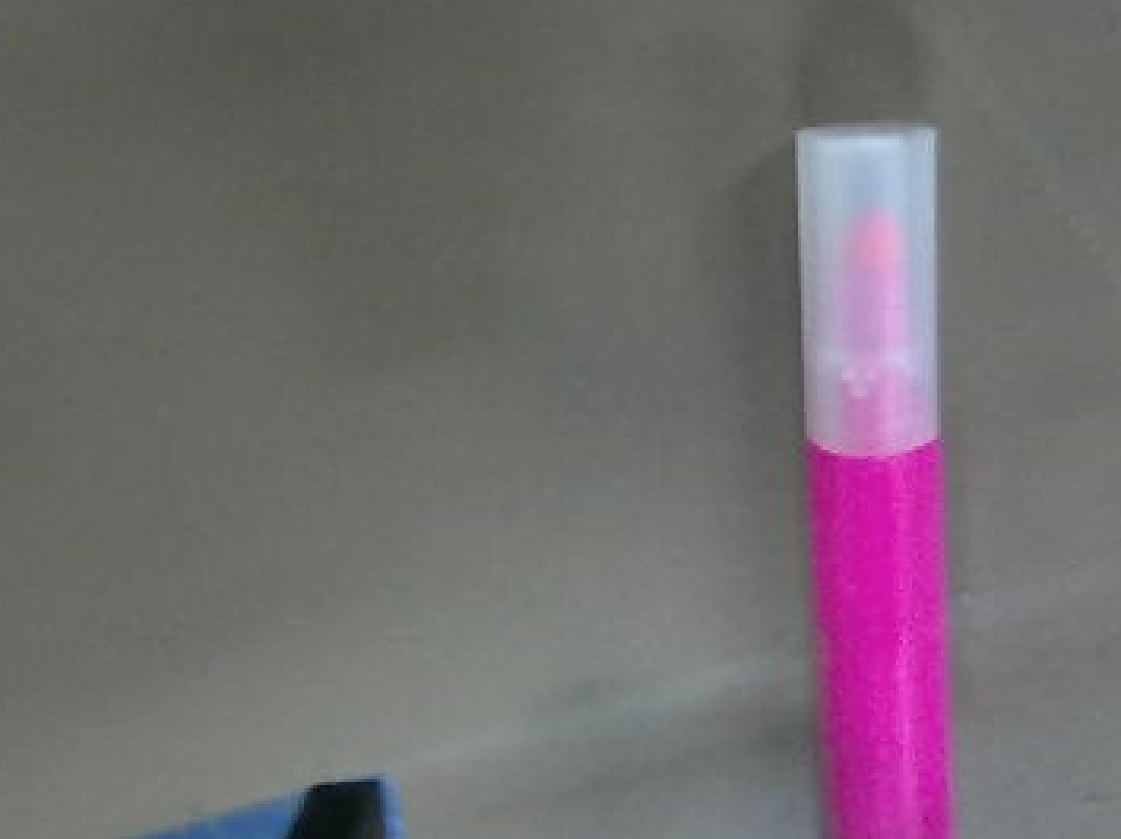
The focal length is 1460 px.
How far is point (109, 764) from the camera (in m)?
0.210
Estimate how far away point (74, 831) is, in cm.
21.3
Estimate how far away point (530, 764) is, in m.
0.208
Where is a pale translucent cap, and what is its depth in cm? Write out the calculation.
Pixel: (866, 175)
Endpoints: (865, 128), (869, 454)
Size in pixels = √((869 - 865)² + (454 - 128)²) = 326 px
Actual size ≈ 4.2 cm
Depth = focal length × actual size / size in pixels = 1460 × 4.2 / 326 = 18.8 cm
